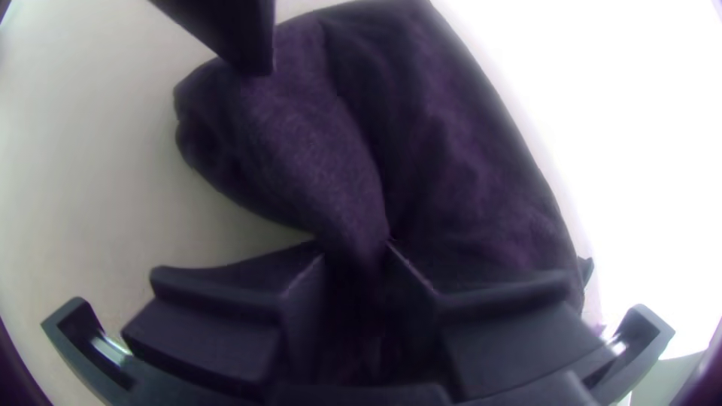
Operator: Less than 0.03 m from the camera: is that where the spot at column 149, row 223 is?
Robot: no
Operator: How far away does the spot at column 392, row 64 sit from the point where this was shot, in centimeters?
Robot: around 11.3 cm
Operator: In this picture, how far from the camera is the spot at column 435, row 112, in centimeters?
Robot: around 10.9 cm
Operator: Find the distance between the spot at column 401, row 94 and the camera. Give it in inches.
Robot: around 4.3 in
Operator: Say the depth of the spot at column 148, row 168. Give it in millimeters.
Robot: around 82 mm
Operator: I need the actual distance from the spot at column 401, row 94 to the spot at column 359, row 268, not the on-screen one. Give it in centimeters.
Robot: around 7.4 cm
